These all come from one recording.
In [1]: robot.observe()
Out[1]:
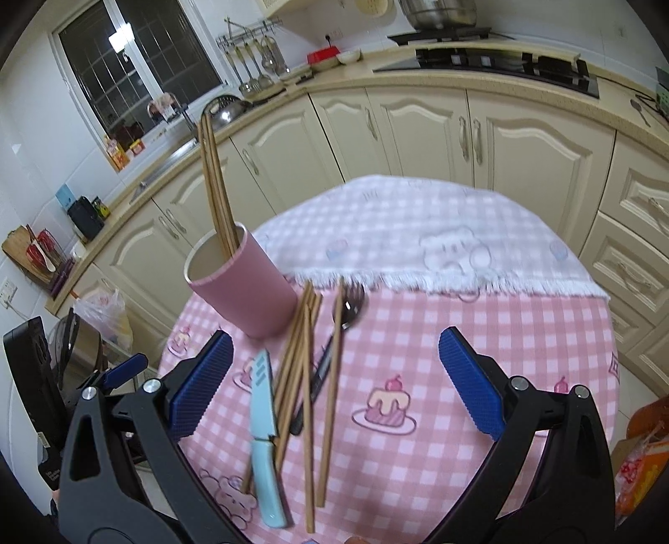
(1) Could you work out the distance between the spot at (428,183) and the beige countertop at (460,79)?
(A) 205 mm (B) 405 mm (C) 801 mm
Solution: B
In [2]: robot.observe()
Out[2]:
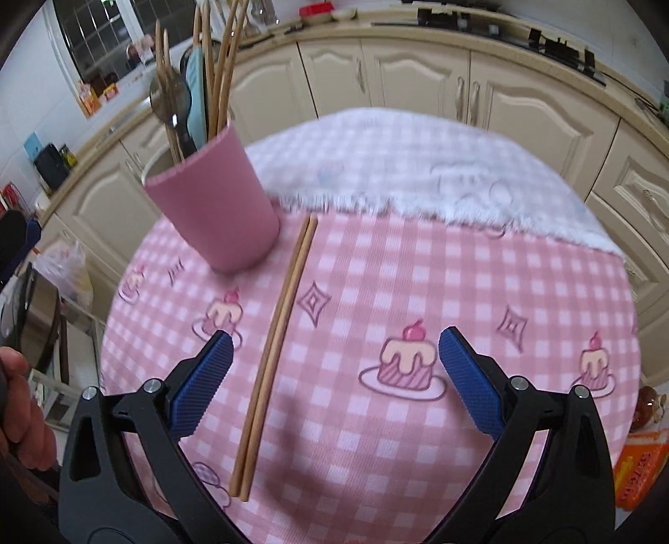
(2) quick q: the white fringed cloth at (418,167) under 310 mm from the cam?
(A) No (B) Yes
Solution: B
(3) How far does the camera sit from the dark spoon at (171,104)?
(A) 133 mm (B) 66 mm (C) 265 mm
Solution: A
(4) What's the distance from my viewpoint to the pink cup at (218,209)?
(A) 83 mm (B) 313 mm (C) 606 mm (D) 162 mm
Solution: D
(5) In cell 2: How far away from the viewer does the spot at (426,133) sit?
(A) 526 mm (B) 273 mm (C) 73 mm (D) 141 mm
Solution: B
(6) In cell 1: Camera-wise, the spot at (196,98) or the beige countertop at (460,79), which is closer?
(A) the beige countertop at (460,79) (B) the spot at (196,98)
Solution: A
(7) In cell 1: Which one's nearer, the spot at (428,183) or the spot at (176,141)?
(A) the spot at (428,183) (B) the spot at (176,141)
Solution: A
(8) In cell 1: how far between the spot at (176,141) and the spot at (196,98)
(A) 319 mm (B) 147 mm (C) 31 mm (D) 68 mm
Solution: A
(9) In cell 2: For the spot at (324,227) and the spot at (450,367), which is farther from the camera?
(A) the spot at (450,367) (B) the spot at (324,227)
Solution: B
